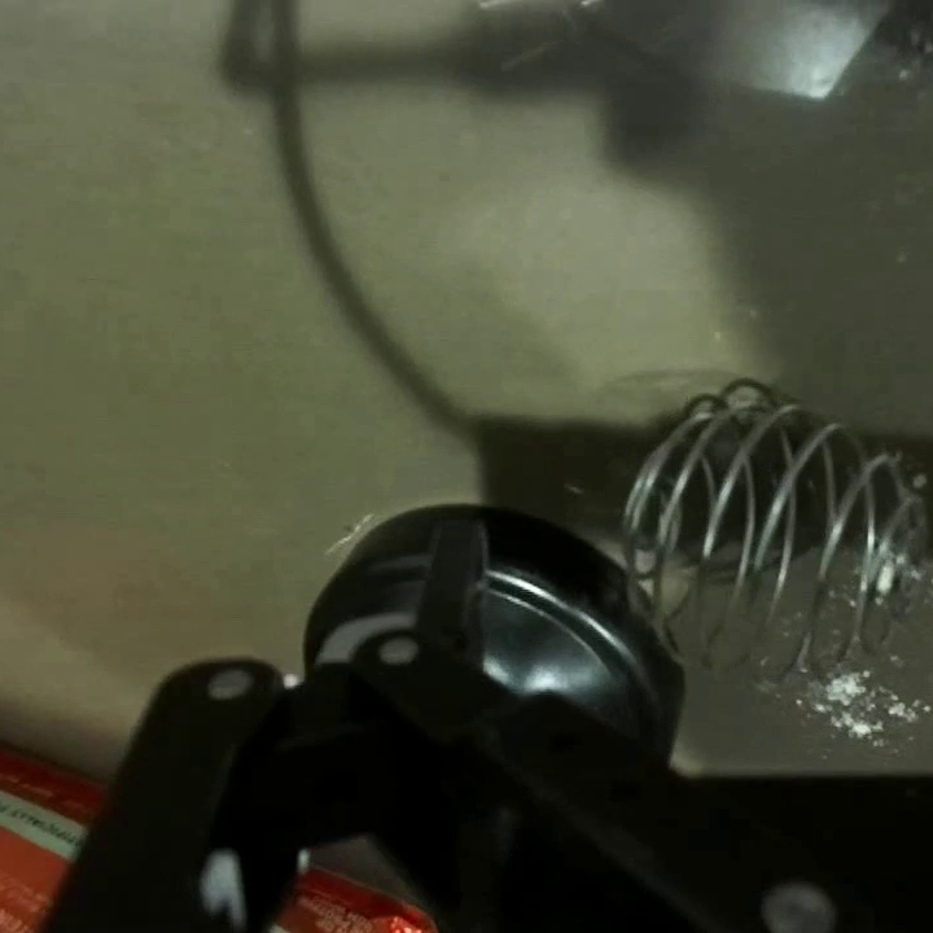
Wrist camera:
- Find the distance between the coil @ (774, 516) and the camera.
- 198 millimetres
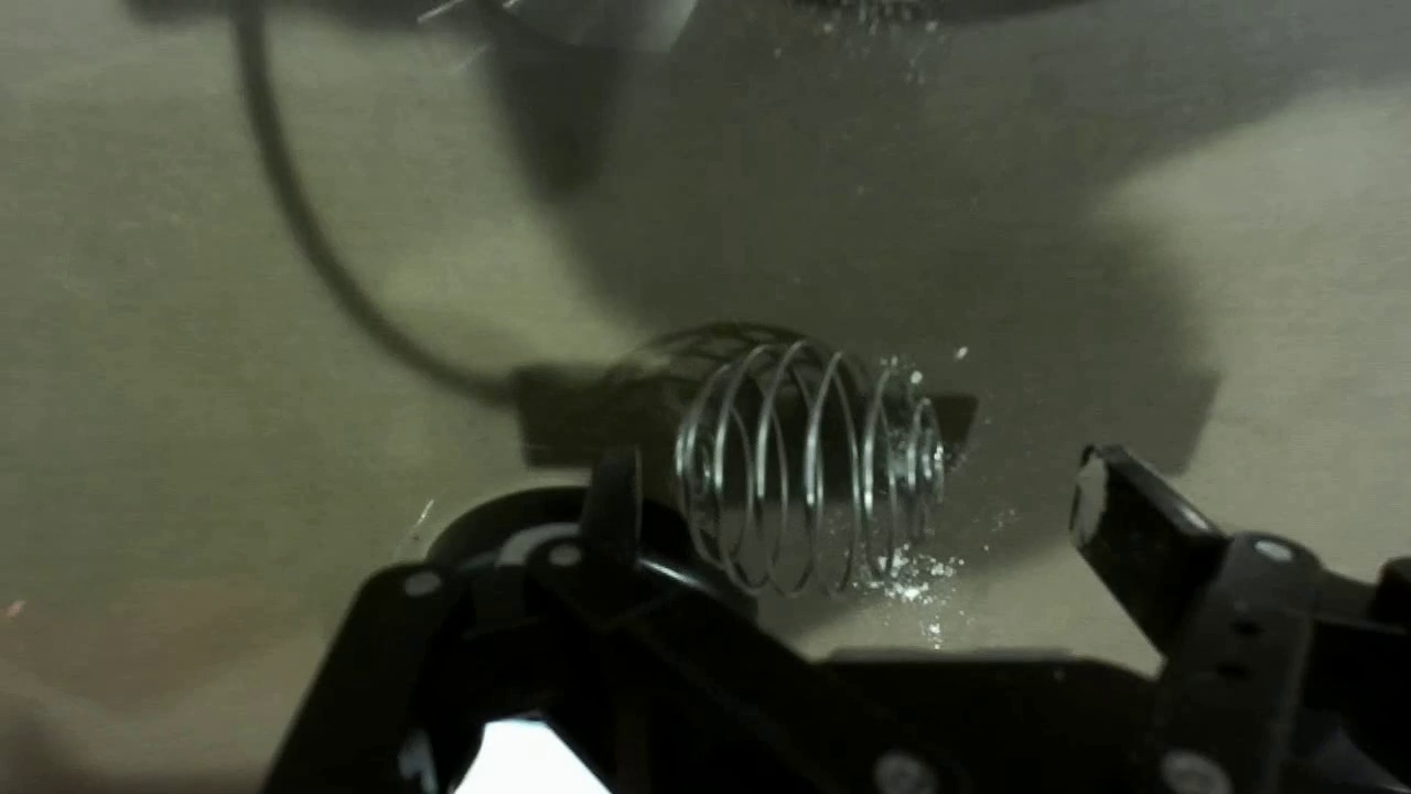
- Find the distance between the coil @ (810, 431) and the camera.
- 189 millimetres
